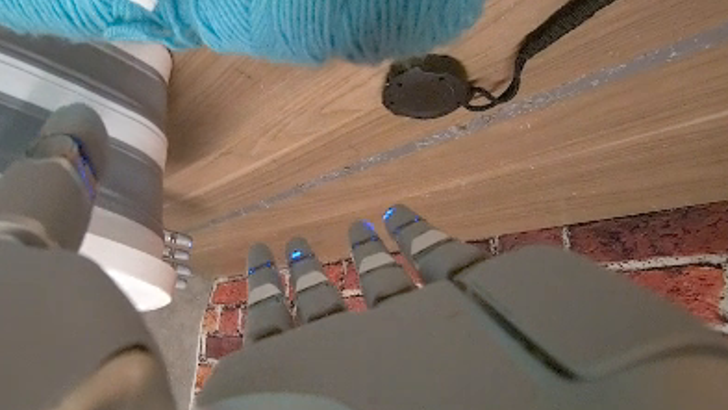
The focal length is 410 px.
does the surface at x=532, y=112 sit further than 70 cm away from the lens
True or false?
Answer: False
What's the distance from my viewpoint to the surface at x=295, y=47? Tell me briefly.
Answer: I'd estimate 20.4 cm.
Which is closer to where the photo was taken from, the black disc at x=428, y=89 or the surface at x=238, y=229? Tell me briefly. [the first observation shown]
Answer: The black disc at x=428, y=89 sits closer.
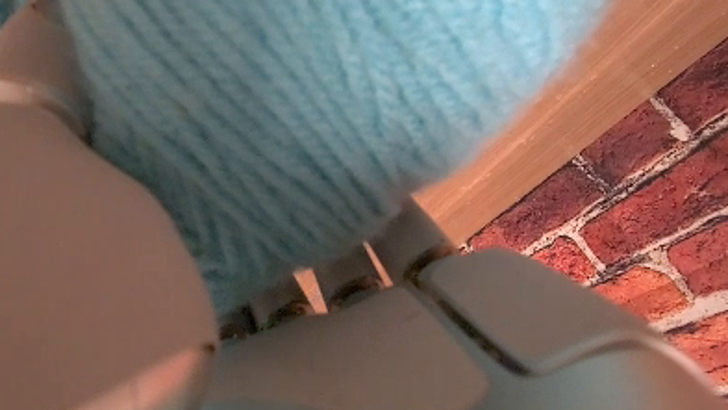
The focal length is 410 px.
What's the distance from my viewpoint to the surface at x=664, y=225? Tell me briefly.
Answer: Looks like 53.7 cm.
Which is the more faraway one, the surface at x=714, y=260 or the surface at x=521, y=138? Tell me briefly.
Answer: The surface at x=714, y=260, it's more distant.
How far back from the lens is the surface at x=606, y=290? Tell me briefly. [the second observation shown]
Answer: 58.8 cm, roughly.
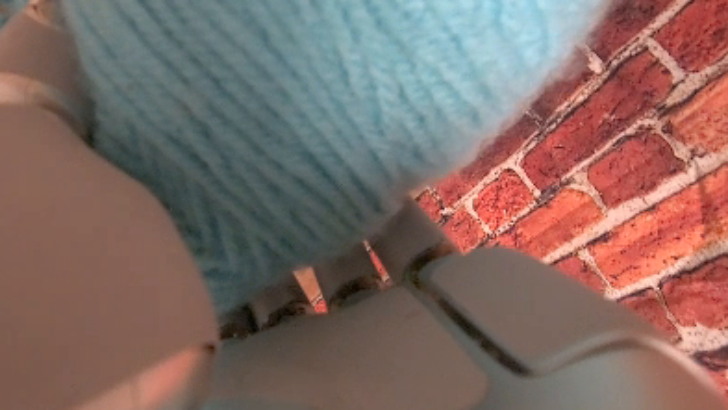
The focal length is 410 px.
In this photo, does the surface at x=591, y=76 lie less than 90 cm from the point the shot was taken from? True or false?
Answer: True
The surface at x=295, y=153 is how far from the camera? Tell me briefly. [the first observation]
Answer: The depth is 48.3 cm.
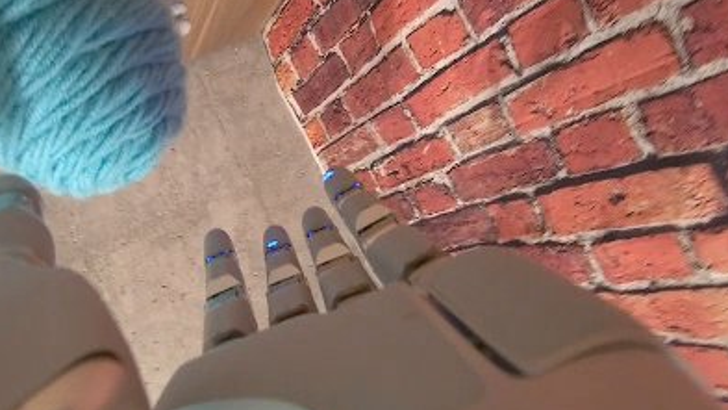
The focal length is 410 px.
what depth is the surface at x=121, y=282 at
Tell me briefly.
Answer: I'd estimate 66.9 cm.
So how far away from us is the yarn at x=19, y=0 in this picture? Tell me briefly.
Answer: Depth: 11.3 cm.
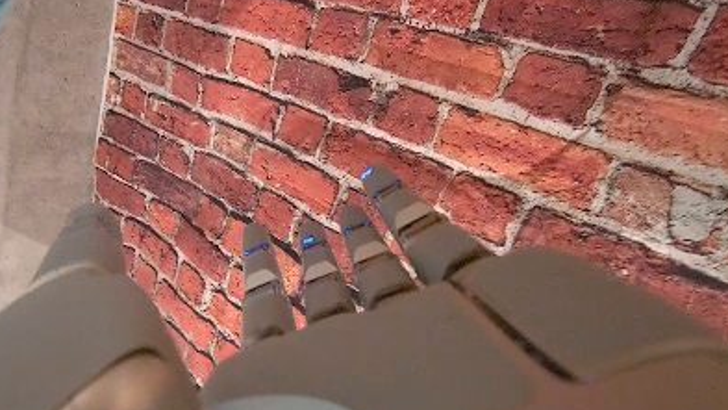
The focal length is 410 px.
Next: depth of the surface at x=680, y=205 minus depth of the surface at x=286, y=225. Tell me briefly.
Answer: I'd say -19.6 cm.
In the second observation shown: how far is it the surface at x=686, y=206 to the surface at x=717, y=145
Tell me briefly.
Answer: Roughly 6.1 cm.
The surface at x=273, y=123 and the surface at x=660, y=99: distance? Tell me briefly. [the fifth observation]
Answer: approx 47.9 cm
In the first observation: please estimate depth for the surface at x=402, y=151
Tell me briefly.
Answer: The depth is 47.7 cm.
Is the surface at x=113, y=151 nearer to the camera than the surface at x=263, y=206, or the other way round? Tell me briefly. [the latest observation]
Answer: The surface at x=263, y=206 is in front.
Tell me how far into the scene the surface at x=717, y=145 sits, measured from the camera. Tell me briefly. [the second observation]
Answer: Maybe 49.4 cm.
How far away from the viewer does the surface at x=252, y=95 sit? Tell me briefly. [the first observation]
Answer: Around 39.4 cm.
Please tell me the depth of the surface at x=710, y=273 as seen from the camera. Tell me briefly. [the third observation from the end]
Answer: That's 52.3 cm.
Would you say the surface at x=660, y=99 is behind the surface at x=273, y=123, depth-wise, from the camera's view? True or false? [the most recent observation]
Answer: False
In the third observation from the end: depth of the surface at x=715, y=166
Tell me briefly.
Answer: Around 50.4 cm.
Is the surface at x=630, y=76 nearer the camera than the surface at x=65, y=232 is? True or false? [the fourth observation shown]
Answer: True
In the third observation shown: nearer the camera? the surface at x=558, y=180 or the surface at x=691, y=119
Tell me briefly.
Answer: The surface at x=691, y=119, it seems.
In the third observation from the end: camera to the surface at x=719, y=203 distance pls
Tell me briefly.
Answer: It's about 50.8 cm away.
